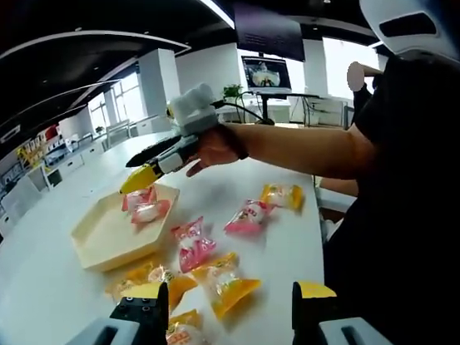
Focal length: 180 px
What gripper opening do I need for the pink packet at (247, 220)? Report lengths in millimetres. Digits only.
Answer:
38
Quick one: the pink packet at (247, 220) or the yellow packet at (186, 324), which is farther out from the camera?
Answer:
pink packet
